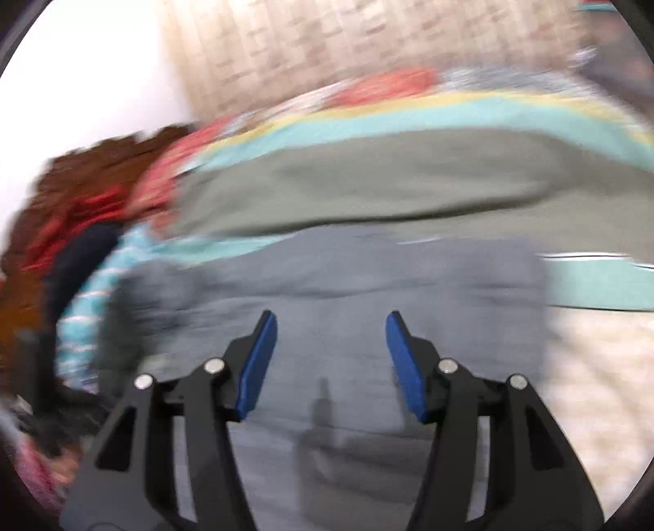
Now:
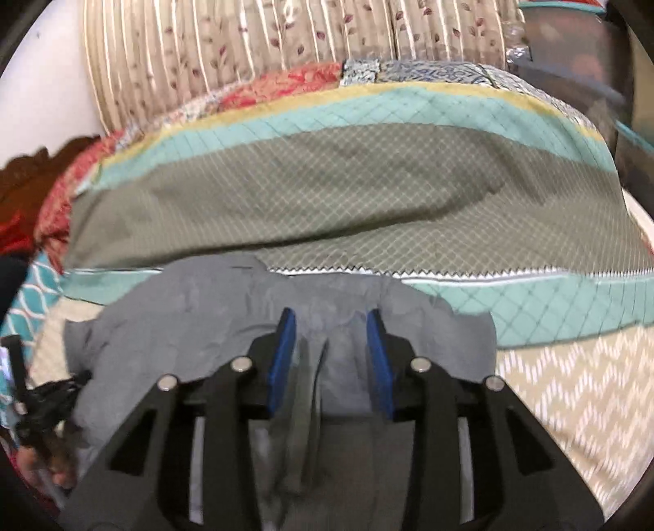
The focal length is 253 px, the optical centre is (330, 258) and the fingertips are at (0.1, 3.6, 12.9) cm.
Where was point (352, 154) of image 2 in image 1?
[449, 151]
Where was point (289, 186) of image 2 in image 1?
[398, 174]
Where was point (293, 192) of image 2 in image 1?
[401, 179]
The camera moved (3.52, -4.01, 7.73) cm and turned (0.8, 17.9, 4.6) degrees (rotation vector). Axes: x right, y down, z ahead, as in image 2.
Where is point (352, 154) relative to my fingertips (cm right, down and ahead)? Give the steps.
In image 1: (449, 151)
Lens distortion: too large to triangulate
Depth by eye: about 31.9 cm
Right of the camera: about 2.9 cm
Down from the camera: about -14.0 cm
Offset = (right, down, depth) - fingertips = (2.9, -14.0, 31.9) - (0.1, 3.6, 12.9) = (2.8, -17.6, 19.0) cm
Would the fingertips close on that exact spot? no
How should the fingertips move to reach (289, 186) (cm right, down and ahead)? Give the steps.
In image 1: (398, 174)
Lens distortion: too large to triangulate
Depth by eye: about 33.9 cm
Right of the camera: about -5.8 cm
Down from the camera: about -10.1 cm
Offset = (right, down, depth) - fingertips = (-5.8, -10.1, 33.9) - (0.1, 3.6, 12.9) = (-5.9, -13.7, 21.0) cm
Would the fingertips close on that exact spot? no
